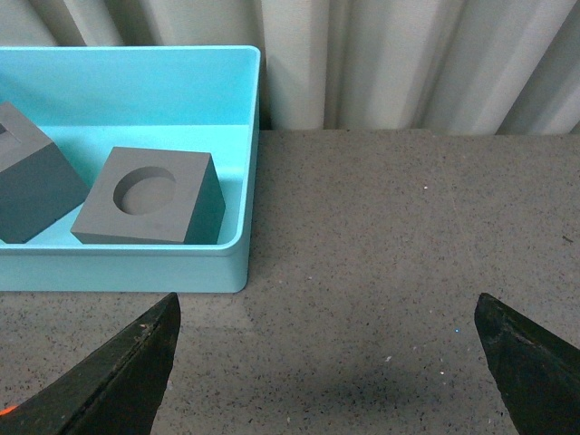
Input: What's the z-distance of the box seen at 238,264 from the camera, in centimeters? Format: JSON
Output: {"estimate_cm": 27.5}
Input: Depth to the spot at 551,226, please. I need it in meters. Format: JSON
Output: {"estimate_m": 0.365}
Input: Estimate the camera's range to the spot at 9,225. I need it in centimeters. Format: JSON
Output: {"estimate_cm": 33.3}
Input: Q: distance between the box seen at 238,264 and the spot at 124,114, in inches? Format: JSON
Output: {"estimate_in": 11.0}
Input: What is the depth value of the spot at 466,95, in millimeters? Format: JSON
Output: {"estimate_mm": 431}
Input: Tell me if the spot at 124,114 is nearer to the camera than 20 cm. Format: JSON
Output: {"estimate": false}
